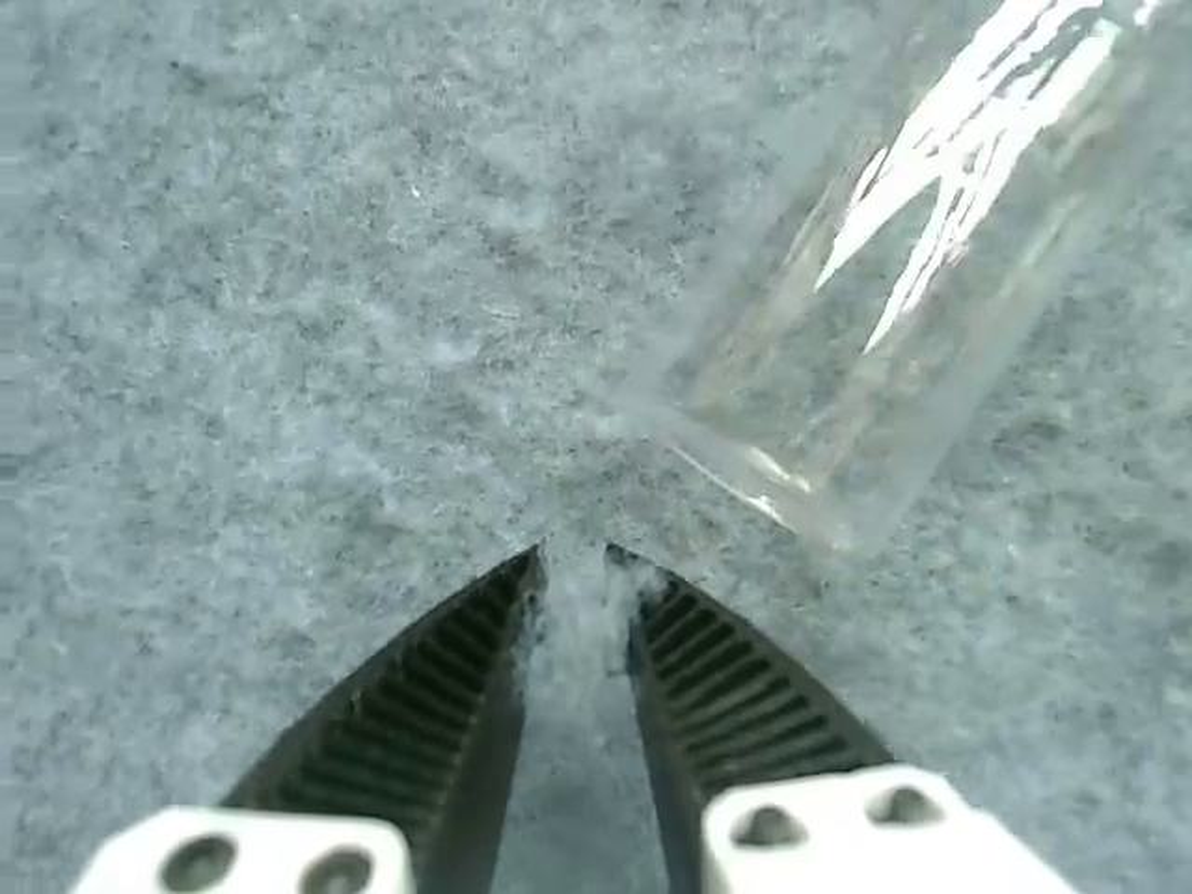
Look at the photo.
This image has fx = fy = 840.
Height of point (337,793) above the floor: 0.05 m.
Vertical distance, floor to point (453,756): 0.04 m.
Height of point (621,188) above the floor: 0.00 m.
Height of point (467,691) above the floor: 0.03 m.
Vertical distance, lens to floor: 0.13 m.
